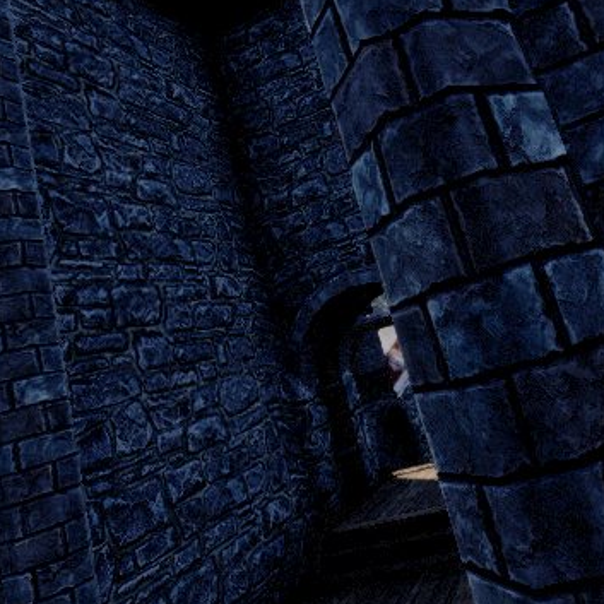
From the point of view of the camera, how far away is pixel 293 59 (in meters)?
10.1

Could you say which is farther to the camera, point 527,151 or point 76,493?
point 76,493

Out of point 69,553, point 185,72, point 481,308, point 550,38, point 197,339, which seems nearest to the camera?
point 481,308

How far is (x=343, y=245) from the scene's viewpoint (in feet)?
31.7

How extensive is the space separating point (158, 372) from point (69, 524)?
11.9 ft

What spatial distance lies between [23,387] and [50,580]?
3.83 ft

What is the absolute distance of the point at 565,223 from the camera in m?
1.05

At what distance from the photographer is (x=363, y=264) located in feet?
31.1

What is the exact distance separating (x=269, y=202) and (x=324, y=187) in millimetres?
1166

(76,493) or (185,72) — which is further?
(185,72)

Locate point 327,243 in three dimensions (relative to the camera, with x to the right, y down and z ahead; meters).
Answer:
(0.51, -1.09, 9.84)

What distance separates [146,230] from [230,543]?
14.1 feet

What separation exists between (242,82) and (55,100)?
4287 millimetres

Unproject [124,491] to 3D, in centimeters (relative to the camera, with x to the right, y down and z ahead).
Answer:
(-183, 198, 668)

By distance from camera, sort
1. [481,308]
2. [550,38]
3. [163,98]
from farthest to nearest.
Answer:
1. [163,98]
2. [550,38]
3. [481,308]

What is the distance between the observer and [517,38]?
1.13m

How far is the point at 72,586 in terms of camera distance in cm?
388

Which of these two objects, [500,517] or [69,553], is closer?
[500,517]

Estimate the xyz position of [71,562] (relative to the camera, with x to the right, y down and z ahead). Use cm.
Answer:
(-136, 155, 391)

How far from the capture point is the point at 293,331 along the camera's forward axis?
1009 cm

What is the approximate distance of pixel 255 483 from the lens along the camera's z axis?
859cm

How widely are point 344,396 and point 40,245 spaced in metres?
7.77

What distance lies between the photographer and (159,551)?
271 inches
